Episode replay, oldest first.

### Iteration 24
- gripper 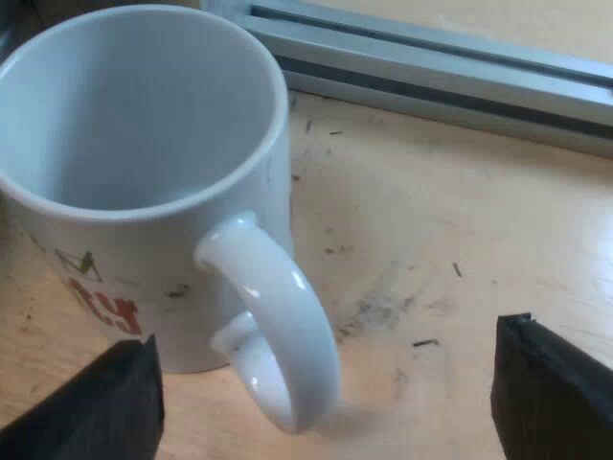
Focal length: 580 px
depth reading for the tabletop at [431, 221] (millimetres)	255
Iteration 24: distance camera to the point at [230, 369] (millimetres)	215
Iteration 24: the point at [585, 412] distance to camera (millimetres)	79

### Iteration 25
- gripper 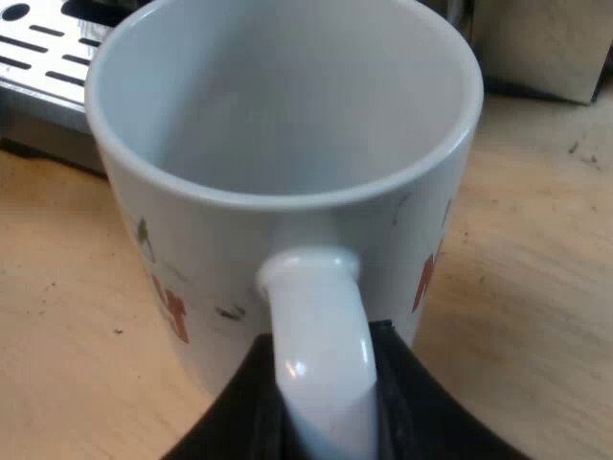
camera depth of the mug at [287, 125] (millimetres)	178
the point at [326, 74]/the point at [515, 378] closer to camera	point at [326, 74]
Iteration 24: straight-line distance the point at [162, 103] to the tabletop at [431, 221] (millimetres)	122
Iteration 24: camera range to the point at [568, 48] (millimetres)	321
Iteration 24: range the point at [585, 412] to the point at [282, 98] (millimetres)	110
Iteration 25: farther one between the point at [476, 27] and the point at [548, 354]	point at [476, 27]
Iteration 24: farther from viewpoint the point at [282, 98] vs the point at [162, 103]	point at [162, 103]
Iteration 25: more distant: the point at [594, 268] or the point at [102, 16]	point at [102, 16]
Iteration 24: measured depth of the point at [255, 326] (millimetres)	193
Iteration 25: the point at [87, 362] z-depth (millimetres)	304
